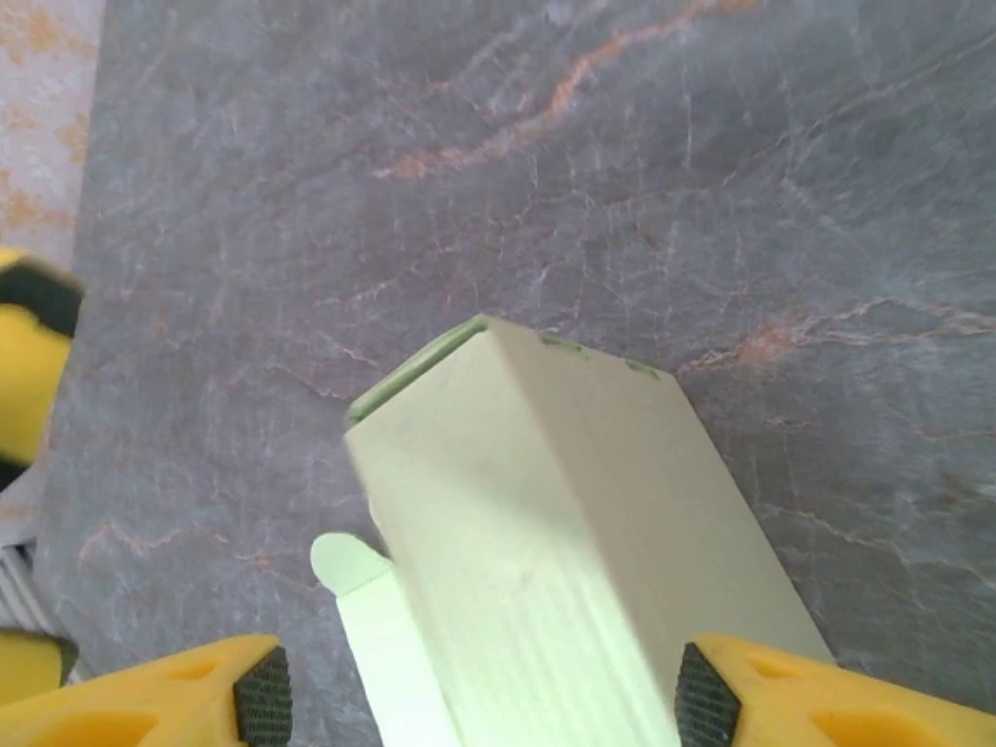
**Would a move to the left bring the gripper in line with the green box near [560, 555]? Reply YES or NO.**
NO.

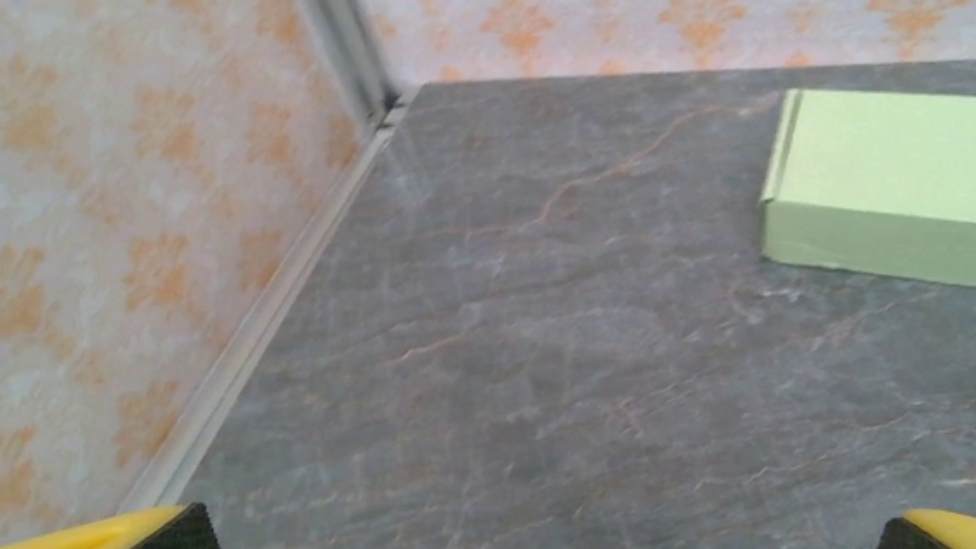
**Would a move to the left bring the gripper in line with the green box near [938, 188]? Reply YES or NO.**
NO.

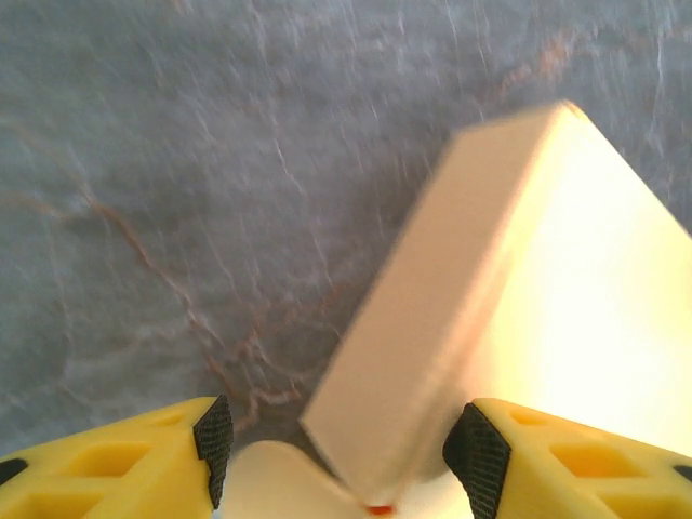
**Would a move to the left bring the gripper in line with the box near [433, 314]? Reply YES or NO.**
NO.

